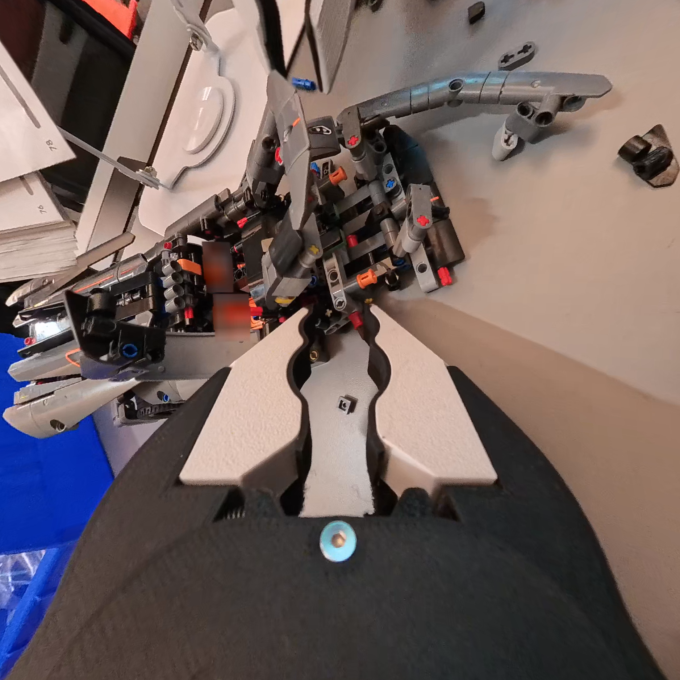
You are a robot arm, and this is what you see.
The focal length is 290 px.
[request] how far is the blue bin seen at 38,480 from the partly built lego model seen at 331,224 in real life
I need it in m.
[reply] 0.322
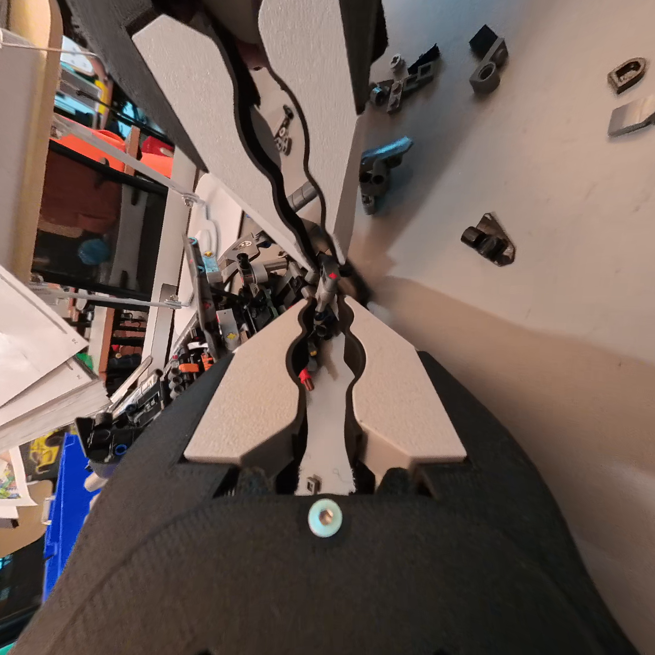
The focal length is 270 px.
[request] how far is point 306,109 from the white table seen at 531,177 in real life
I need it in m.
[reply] 0.091
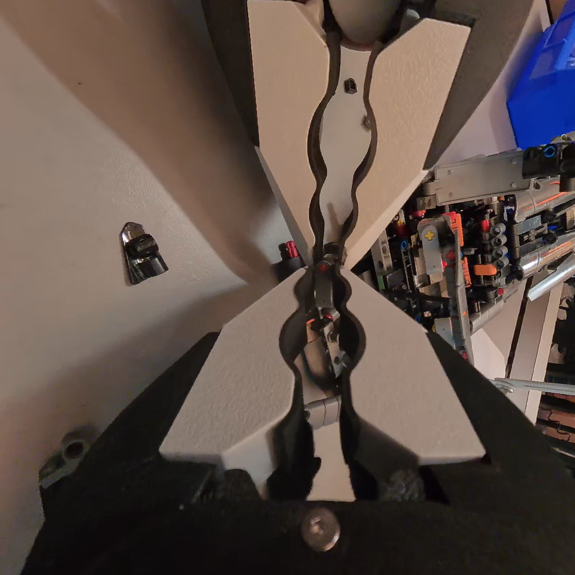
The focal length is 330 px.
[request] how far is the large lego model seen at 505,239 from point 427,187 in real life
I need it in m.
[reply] 0.074
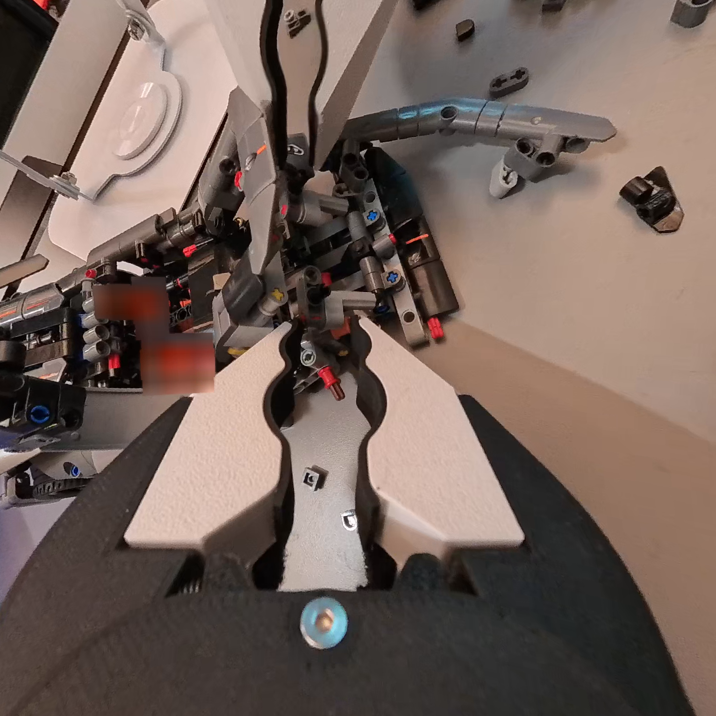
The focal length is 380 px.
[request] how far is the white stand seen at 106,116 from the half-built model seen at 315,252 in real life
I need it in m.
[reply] 0.284
